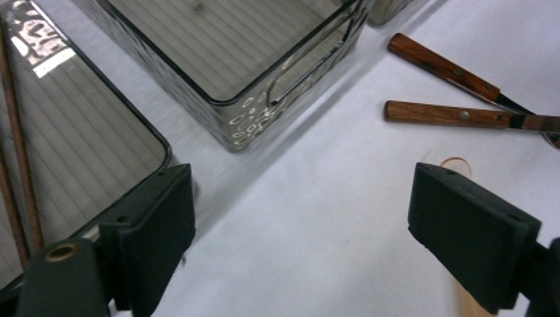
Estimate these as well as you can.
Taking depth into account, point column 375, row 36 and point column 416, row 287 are 21 centimeters apart.
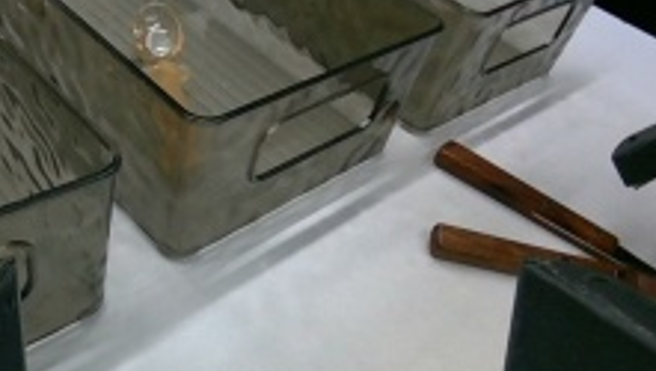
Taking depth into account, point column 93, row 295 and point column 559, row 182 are 27 centimeters apart.
